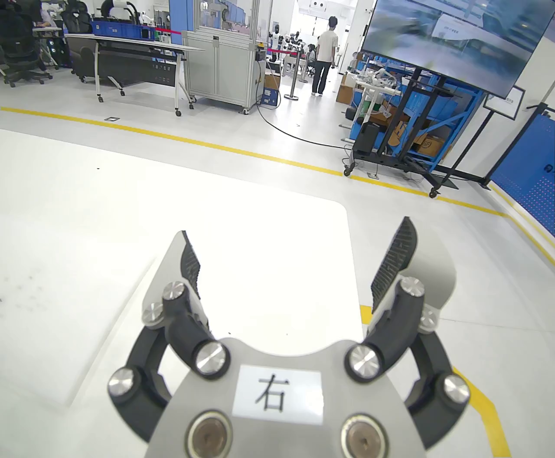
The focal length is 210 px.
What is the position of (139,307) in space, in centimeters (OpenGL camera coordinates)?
(-17.9, -11.8, -25.6)

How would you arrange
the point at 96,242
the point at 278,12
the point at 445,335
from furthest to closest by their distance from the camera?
the point at 278,12 → the point at 445,335 → the point at 96,242

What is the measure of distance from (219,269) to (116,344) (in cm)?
15.1

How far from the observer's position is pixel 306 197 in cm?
46.3

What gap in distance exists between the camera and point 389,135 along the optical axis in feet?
5.872

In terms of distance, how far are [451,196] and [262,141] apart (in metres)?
1.871

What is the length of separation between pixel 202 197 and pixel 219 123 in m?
2.217

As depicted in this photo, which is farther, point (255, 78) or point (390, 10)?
point (255, 78)

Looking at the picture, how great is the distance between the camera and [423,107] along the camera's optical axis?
5.621ft

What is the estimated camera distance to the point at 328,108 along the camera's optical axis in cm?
324.6

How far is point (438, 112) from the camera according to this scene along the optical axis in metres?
1.725

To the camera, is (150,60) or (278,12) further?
(278,12)

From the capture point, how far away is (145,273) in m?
0.290

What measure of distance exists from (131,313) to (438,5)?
214.0 centimetres

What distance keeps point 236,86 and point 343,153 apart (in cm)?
157.8

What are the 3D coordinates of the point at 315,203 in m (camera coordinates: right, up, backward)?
(0.083, 0.031, -0.454)

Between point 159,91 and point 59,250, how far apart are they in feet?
11.090

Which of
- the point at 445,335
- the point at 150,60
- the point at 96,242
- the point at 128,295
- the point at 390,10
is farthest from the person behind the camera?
the point at 150,60

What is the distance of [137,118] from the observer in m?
2.158

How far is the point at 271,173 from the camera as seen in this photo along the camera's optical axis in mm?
1729

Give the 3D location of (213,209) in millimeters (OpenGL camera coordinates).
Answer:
(-121, 15, -396)

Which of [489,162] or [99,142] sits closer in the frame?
[99,142]

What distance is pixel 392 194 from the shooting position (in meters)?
1.698
